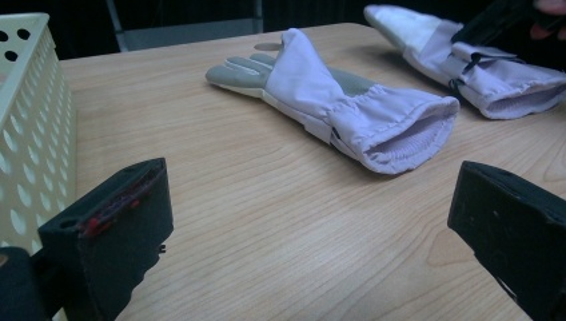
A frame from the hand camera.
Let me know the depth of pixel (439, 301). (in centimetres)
13.2 centimetres
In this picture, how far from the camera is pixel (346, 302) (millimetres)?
132 millimetres
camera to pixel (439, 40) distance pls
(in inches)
13.2 inches
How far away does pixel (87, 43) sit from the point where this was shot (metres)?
0.748 metres
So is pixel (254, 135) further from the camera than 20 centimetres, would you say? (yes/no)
yes
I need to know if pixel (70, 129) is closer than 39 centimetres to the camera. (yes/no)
yes
